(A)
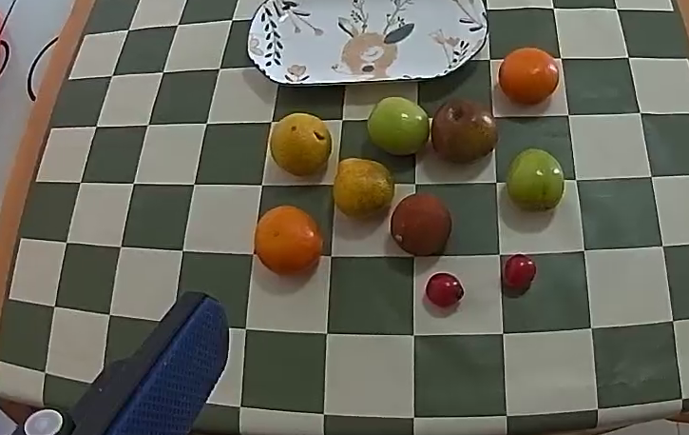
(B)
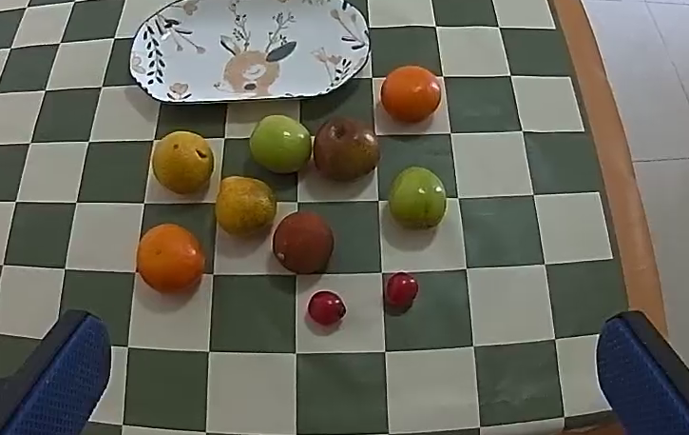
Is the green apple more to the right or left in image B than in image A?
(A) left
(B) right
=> A
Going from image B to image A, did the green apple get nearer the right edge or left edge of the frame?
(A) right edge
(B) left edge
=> A
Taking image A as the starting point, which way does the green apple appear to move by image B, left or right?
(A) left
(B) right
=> A
